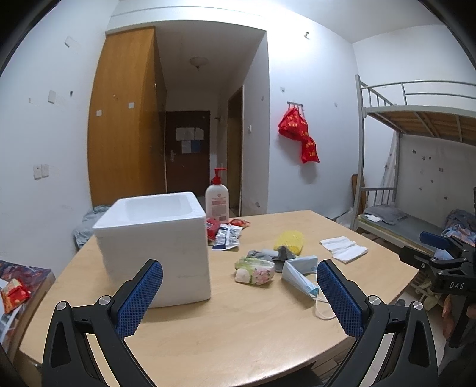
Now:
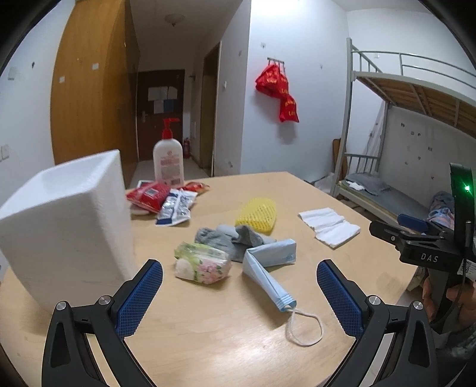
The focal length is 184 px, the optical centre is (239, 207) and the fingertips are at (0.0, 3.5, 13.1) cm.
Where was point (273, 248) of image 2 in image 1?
[302, 260]
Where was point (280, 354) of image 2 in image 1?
[309, 324]
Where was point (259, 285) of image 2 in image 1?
[294, 283]
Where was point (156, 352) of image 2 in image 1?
[225, 325]
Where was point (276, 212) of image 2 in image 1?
[303, 241]
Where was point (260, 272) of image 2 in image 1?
[295, 273]
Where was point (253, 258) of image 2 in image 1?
[291, 265]
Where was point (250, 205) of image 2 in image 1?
[283, 235]
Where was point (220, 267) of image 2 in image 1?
[269, 271]
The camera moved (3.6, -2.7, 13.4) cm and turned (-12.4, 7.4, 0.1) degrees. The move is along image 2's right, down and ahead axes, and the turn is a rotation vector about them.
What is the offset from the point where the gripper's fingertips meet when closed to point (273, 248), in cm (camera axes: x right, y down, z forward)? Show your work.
Same point in image 1: (302, 260)
Lens distortion: too large to triangulate
Depth by eye ≈ 25.0 cm
Right of the camera ≈ 4.8 cm
Down from the camera ≈ 5.8 cm
Offset = (right, down, depth) - fingertips = (4.8, 5.8, 25.0) - (0.0, 3.5, 13.1) = (4.8, 2.3, 11.9) cm
Between the fingers? no
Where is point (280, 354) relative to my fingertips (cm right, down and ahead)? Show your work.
Same point in image 1: (309, 324)
Lens distortion: too large to triangulate
Depth by eye ≈ 14.5 cm
Right of the camera ≈ 4.4 cm
Down from the camera ≈ 15.8 cm
Offset = (right, down, depth) - fingertips = (4.4, 15.8, 14.5) - (0.0, 3.5, 13.1) = (4.4, 12.3, 1.4) cm
Between the fingers? no
